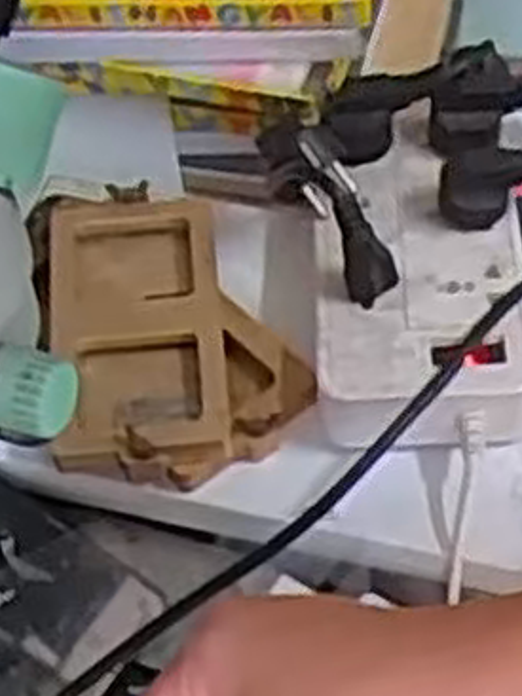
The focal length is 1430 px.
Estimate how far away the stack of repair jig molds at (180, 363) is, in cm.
69.4
